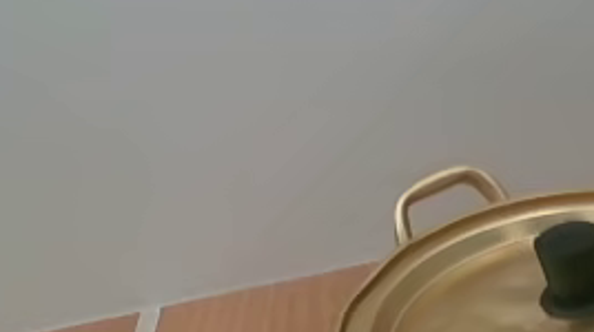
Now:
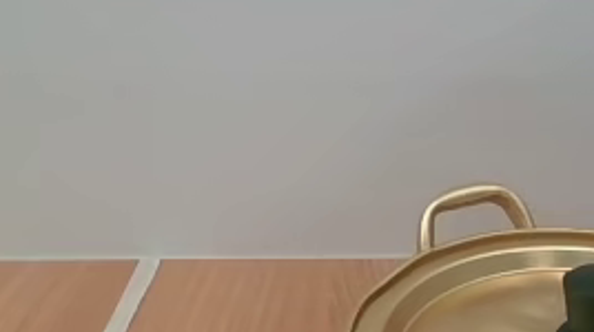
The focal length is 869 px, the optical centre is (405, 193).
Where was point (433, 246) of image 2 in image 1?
[410, 239]
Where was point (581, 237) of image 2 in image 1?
[551, 200]
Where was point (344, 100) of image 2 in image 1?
[304, 114]
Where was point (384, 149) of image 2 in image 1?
[354, 154]
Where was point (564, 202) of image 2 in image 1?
[542, 168]
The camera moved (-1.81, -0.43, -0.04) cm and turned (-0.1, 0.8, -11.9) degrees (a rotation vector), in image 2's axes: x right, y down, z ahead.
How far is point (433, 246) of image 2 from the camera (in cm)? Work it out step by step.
In image 1: (410, 239)
Lens distortion: small
Corrected for the turn = (410, 239) rotated by (0.1, -0.8, 11.9) degrees = (389, 236)
Parallax in x = 389 − 433 = -44 px
Pixels from centre = 389 − 405 = -16 px
Depth = (focal length × move right − pixels from centre × move ahead) / parallax = (869 × (-1.81) − (-16) × (-0.04)) / (-44) = (-1572.89 − 0.64) / (-44) = -1573.53 / (-44) = 35.8 cm
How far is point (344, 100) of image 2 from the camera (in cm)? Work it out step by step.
In image 1: (304, 114)
Lens distortion: small
Corrected for the turn = (304, 114) rotated by (0.1, -0.8, 11.9) degrees = (310, 92)
Parallax in x = 310 − 344 = -34 px
Pixels from centre = 310 − 405 = -95 px
Depth = (focal length × move right − pixels from centre × move ahead) / parallax = (869 × (-1.81) − (-95) × (-0.04)) / (-34) = (-1572.89 − 3.8) / (-34) = -1576.69 / (-34) = 46.4 cm
